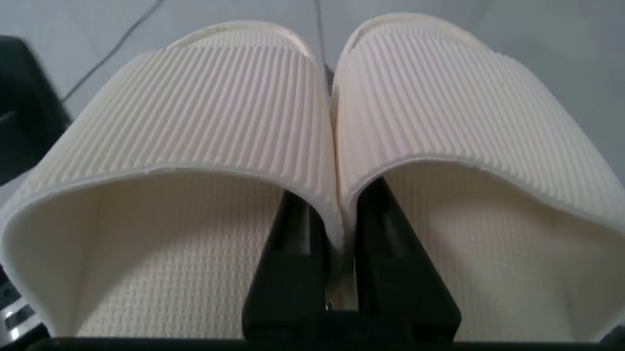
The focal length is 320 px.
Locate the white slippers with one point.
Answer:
(244, 117)

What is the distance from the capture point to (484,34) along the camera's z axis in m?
0.308
